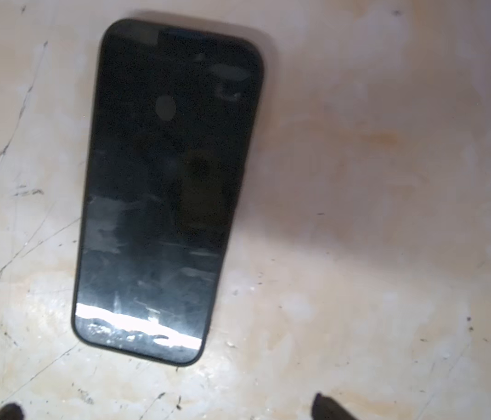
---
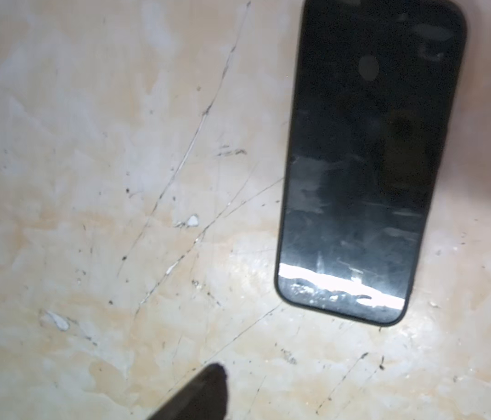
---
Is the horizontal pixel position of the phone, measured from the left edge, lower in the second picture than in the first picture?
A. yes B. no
B. no

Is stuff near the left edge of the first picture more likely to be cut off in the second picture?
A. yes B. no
B. no

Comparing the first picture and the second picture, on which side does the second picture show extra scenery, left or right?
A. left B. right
A. left

